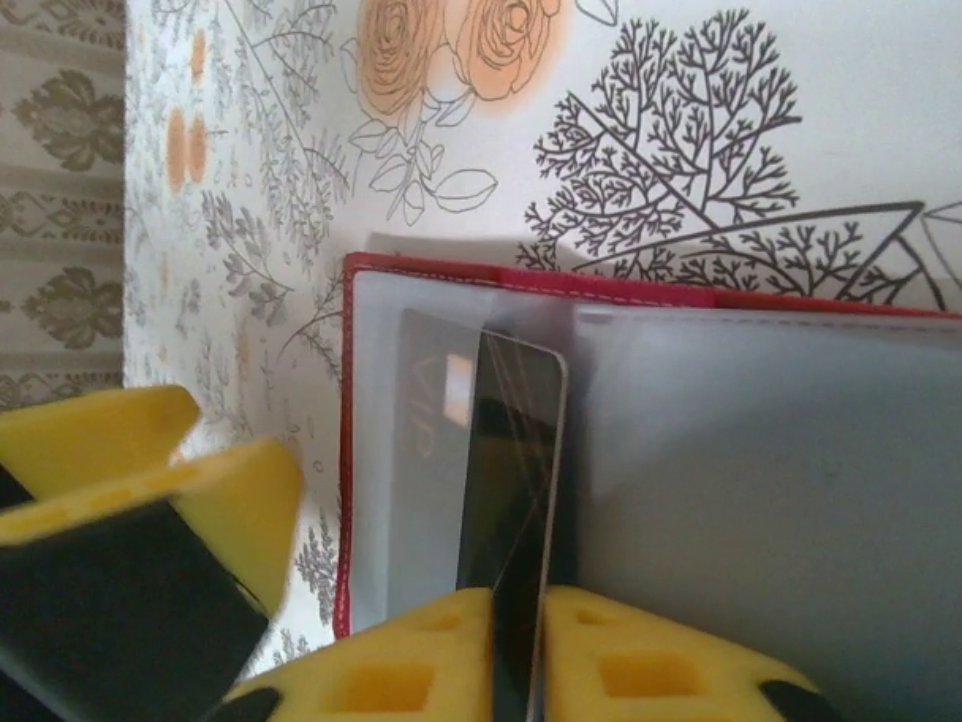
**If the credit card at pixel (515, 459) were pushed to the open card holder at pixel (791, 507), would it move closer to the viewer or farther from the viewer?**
closer

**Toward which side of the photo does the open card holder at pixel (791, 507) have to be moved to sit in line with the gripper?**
left

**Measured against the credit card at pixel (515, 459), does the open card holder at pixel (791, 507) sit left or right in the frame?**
right

